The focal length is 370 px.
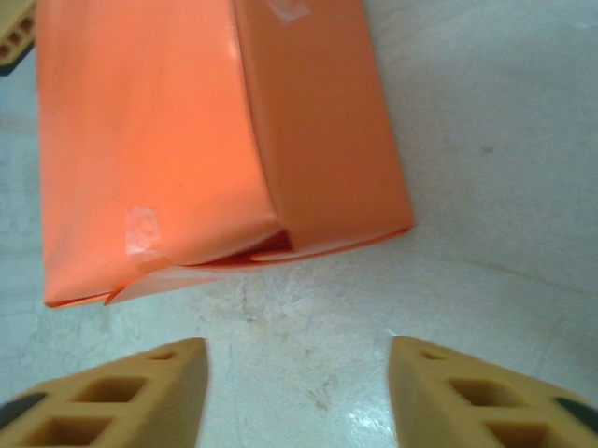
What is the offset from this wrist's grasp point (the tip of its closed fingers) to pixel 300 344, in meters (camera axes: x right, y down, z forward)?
(0.001, 0.019, 0.063)

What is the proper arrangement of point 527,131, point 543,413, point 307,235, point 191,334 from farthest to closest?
1. point 191,334
2. point 527,131
3. point 307,235
4. point 543,413

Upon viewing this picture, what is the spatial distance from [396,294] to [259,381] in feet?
0.278

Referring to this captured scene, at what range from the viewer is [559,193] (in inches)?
3.90

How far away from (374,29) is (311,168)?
3.34 inches

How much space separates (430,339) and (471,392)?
0.049 m

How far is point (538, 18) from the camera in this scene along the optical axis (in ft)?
0.340

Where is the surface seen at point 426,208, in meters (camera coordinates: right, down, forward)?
(0.044, -0.004, 0.123)

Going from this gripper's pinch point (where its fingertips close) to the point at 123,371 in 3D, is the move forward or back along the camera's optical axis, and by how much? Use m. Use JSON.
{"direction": "back", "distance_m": 0.020}

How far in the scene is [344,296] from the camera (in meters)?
0.144

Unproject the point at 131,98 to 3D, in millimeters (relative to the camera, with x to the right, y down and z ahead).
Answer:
(-51, -38, 112)

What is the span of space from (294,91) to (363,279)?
0.077m

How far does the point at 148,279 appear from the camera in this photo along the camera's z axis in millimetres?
119

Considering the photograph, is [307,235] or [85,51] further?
[85,51]

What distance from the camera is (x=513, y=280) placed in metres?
0.105

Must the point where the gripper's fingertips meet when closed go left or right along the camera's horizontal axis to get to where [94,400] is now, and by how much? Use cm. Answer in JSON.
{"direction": "left", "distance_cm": 4.0}

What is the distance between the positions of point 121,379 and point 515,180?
0.369ft

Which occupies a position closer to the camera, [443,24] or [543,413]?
[543,413]

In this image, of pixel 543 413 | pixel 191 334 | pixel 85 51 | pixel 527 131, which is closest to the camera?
pixel 543 413

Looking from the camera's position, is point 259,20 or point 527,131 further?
point 527,131

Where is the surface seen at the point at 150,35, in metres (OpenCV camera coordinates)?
(-0.042, -0.054, 0.105)

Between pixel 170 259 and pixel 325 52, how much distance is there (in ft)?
0.230

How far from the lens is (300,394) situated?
0.156 m

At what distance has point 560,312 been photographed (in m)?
0.098

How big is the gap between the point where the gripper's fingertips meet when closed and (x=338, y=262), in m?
0.057

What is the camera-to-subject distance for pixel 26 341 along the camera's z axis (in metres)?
0.442

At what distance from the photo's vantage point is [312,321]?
0.503 ft
